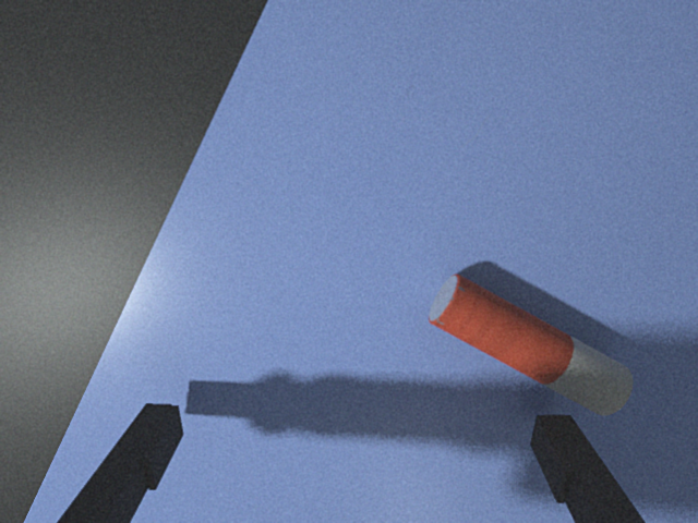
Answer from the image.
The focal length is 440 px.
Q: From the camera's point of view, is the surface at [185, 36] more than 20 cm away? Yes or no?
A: No.
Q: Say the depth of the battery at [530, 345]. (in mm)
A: Looks like 104 mm.
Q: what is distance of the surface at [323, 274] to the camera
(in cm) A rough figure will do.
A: Roughly 12 cm.
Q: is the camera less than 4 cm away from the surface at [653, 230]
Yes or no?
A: No.
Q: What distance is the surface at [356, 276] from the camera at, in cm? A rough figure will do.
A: Maybe 12 cm.
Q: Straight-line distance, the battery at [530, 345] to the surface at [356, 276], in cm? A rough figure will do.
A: ~5 cm
